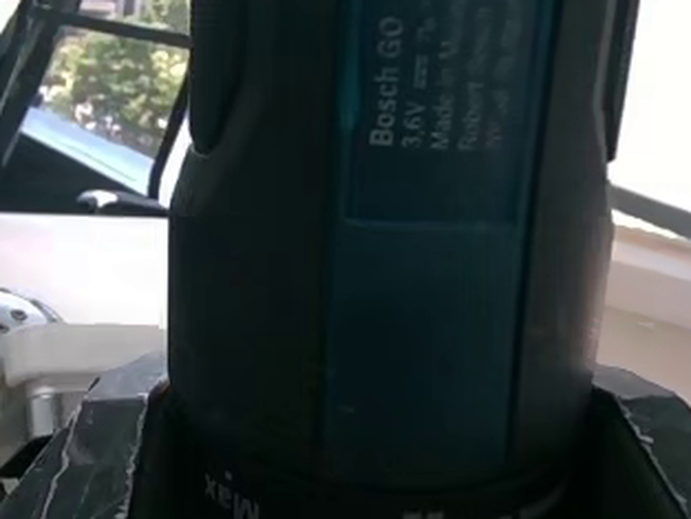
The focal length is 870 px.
Tell me how far into the scene the spot at <402, 363> sits, measured from the camera. Use inches. No need to be exact.
The spot at <402, 363> sits about 3 inches away.
Could you estimate how far the spot at <204, 332> is from the camera (inches)? No need to be exact.
The camera is 3 inches from the spot at <204, 332>.
From this vantage point, how far off is the spot at <173, 387> (inches)? No need to be exact.
Roughly 3 inches.
How far does the camera sit from the spot at <502, 491> (inches)? No need to be exact.
The depth is 3 inches.
Could you estimate how far the spot at <480, 447> is from the camera (inches)? No need to be exact.
Estimated at 3 inches.
What is the true 3D distance from the spot at <173, 387> to the spot at <480, 447> (inches)? No need to be exact.
That's roughly 1 inch.
What depth would a depth sensor at the camera report for the spot at <73, 436> (inches)? No need to be exact.
Roughly 3 inches from the viewpoint.
